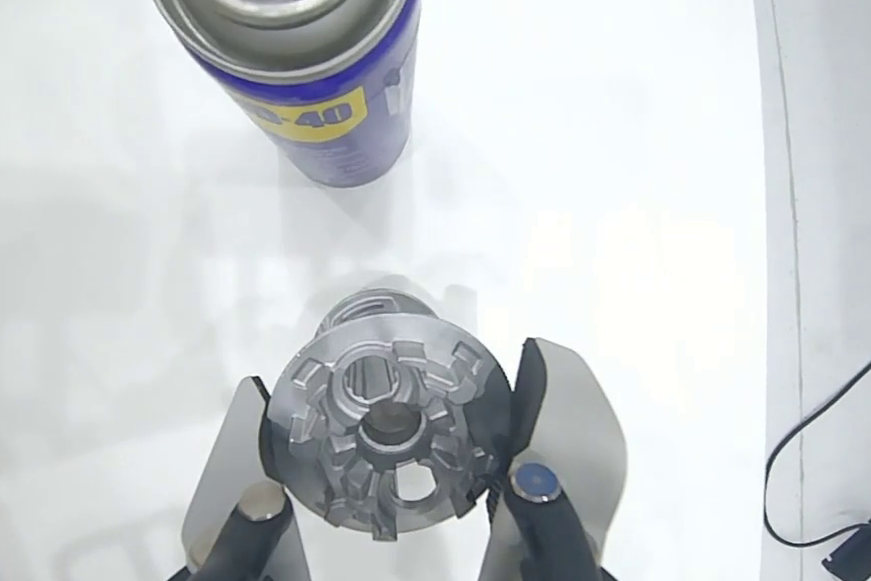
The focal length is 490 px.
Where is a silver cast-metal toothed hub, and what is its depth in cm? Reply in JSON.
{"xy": [388, 417], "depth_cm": 10.3}
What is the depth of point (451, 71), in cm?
16.1
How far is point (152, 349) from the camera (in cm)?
18.0
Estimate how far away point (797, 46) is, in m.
0.727
